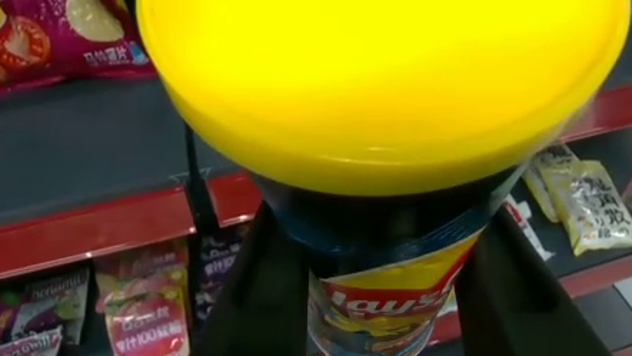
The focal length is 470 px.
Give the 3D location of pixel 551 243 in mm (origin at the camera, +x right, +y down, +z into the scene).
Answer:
(406, 114, 777)

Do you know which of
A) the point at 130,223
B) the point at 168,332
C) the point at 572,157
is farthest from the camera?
the point at 572,157

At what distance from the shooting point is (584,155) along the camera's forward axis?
88.5 cm

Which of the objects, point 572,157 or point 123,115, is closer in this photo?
point 123,115

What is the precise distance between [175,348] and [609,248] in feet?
2.35

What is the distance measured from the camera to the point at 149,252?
795 mm

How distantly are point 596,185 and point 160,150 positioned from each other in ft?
2.58

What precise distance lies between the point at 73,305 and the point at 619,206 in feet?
3.08

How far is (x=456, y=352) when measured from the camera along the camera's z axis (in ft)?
3.48

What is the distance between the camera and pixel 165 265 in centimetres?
77.3

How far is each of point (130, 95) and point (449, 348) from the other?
0.92m

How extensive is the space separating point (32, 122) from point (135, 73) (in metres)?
0.10

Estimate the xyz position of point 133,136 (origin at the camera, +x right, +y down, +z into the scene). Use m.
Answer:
(-0.154, -0.035, 0.408)

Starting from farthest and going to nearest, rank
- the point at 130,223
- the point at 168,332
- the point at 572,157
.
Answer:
the point at 572,157
the point at 168,332
the point at 130,223

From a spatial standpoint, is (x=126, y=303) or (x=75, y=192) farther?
(x=126, y=303)

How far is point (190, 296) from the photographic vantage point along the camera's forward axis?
74.3 centimetres

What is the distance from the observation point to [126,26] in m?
0.46

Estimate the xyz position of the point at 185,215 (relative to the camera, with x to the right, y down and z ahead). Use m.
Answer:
(-0.101, 0.029, 0.368)

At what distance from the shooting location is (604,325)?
1075mm

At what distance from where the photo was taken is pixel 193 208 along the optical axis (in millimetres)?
375

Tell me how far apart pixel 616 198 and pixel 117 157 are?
2.721ft

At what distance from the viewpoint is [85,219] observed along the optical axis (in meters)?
0.35
